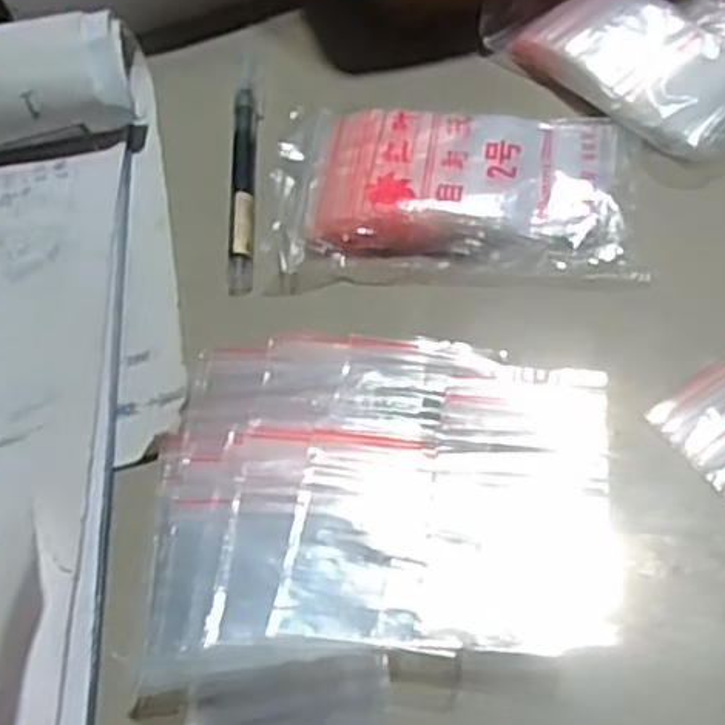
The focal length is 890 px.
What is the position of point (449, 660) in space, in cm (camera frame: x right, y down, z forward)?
(2.8, 9.3, 27.1)

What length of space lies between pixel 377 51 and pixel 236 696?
306 mm

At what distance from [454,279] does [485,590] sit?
5.35 inches

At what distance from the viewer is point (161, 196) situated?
411mm

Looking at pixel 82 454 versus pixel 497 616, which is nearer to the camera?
pixel 497 616

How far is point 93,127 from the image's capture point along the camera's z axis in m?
0.42

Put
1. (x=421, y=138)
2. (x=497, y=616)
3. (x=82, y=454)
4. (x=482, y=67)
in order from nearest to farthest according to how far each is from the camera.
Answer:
(x=497, y=616) < (x=82, y=454) < (x=421, y=138) < (x=482, y=67)

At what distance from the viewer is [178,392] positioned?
13.85 inches

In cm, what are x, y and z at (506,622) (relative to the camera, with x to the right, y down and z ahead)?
(4.6, 8.3, 27.4)

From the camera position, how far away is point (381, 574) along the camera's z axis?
0.29 m

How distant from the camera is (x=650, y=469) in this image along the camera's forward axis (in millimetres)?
289

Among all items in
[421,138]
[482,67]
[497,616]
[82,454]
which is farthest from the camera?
[482,67]

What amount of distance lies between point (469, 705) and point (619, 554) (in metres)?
0.07

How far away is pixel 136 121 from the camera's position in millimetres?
433

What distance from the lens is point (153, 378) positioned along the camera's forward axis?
36.0 centimetres

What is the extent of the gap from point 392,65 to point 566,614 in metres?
0.29

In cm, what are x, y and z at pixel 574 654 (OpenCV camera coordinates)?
(6.5, 9.0, 26.1)

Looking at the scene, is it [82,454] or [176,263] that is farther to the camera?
[176,263]

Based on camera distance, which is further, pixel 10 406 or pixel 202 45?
pixel 202 45

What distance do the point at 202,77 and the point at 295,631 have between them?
0.932 feet

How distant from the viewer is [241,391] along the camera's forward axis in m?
0.34

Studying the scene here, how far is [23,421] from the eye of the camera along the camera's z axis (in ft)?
1.16

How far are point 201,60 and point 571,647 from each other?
1.106 ft
